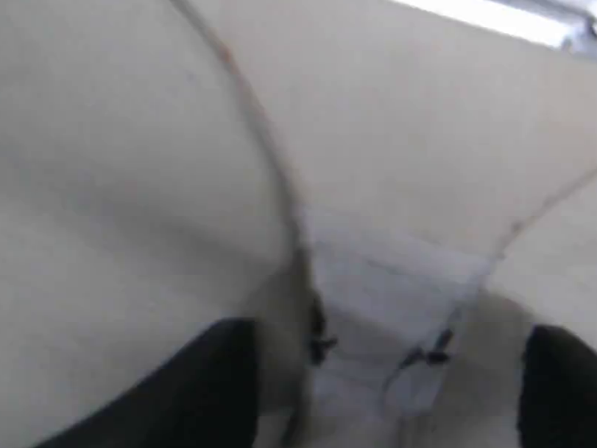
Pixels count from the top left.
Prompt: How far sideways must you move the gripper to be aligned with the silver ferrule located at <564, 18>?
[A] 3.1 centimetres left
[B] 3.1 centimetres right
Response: B

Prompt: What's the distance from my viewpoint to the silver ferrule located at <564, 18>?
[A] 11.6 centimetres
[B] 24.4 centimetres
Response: A

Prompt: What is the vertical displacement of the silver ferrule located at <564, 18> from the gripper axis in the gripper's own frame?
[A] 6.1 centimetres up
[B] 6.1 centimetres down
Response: A

